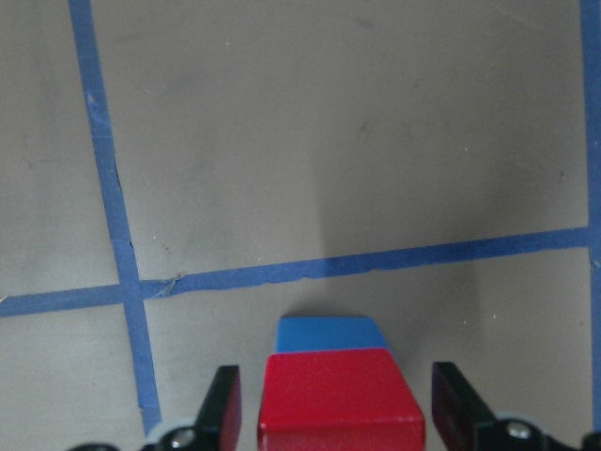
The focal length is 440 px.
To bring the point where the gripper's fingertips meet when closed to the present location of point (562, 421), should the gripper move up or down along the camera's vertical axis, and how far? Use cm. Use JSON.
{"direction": "down", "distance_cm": 4.7}

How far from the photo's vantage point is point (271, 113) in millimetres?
207

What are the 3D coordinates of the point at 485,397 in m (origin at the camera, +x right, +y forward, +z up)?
(0.096, 0.229, -0.090)

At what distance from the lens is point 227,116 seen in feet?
0.678

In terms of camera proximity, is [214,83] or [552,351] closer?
[214,83]

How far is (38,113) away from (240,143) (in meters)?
0.096

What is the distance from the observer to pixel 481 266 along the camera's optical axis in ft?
0.719

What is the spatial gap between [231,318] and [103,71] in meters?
0.132

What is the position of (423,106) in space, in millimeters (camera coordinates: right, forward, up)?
(58, 208, 57)

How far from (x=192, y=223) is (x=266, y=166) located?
0.149 ft

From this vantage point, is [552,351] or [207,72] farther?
[552,351]

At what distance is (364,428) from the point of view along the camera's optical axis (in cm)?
12.5

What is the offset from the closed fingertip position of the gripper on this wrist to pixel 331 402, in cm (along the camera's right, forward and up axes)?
(-0.3, -2.6, 0.3)

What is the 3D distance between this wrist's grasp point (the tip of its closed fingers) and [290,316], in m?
0.064

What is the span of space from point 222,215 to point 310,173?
0.156 ft

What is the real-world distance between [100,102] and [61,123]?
21mm

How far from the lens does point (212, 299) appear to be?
218 millimetres

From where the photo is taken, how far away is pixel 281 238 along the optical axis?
8.46 inches

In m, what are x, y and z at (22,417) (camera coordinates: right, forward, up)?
(-0.145, 0.225, -0.100)

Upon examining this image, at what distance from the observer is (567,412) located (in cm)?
23.1

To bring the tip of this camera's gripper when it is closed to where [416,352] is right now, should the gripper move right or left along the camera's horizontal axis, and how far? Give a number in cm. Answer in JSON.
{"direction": "right", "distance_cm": 4.7}

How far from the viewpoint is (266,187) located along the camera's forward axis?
21.2 cm

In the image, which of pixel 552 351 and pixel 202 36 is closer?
pixel 202 36

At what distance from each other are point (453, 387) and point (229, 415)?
68 millimetres

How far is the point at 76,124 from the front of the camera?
206 mm
